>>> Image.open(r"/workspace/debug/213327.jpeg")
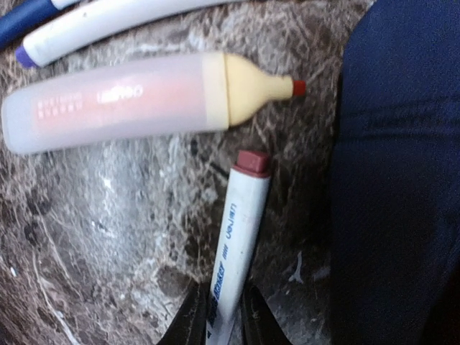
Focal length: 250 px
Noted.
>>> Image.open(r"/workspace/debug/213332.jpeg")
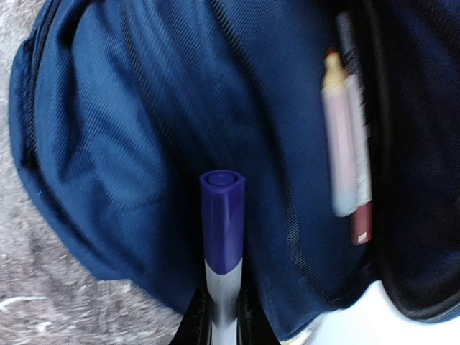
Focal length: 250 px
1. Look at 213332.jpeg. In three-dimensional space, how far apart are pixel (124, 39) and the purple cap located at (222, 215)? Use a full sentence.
The direct distance between pixel (124, 39) and the purple cap located at (222, 215) works out to 2.9 in.
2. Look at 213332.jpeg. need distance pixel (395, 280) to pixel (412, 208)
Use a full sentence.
The distance of pixel (395, 280) from pixel (412, 208) is about 2.2 in.
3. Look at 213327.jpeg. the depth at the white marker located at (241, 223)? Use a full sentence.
Seen from the camera, the white marker located at (241, 223) lies at a depth of 2.8 in.
